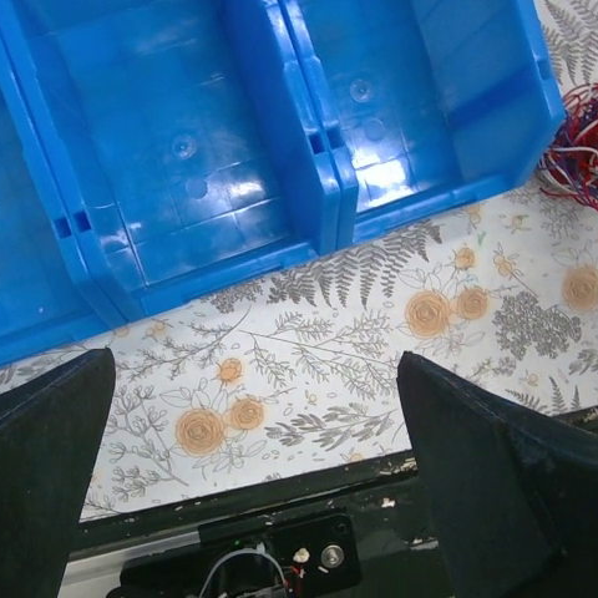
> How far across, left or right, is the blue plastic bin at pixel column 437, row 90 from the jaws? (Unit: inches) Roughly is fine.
6 in to the right
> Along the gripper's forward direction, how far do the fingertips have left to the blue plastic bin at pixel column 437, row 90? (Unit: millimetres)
310 mm
